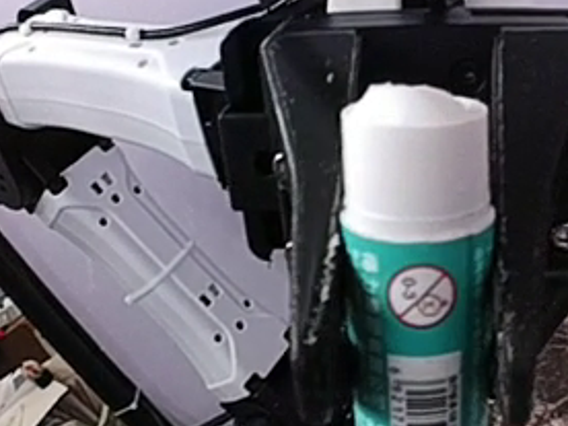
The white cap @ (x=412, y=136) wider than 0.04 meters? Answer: No.
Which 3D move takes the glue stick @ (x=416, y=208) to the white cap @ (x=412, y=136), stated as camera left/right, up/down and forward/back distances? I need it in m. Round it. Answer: 0.00 meters to the left; 0.01 meters up; 0.00 meters back.
